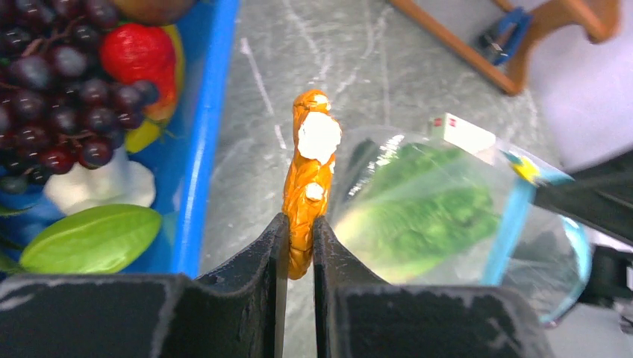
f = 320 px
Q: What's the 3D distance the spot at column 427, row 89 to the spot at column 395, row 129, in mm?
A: 106 mm
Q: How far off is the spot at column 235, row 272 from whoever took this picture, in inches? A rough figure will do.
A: 3 in
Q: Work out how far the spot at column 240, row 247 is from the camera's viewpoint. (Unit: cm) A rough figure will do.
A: 35 cm
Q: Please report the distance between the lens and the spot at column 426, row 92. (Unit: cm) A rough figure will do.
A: 52 cm
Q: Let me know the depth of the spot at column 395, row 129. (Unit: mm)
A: 476 mm
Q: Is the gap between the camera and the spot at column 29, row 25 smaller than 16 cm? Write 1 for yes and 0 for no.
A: 0
